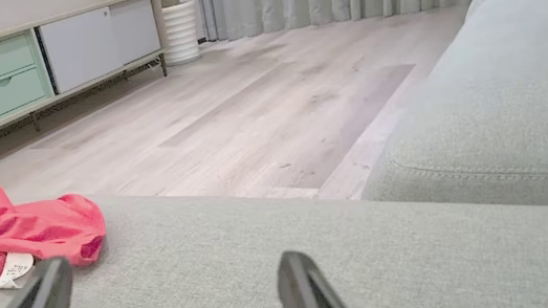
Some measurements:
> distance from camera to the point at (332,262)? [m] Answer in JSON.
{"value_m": 0.34}
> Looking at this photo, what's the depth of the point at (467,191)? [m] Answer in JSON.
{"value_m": 0.58}
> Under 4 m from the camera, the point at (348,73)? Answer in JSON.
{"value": true}
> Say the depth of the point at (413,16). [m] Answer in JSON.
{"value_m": 3.41}
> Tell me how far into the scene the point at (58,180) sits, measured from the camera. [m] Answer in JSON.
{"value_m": 1.72}
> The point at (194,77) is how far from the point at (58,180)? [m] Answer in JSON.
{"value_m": 1.41}
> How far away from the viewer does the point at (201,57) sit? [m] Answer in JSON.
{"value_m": 3.57}
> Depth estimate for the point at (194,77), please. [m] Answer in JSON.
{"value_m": 2.99}
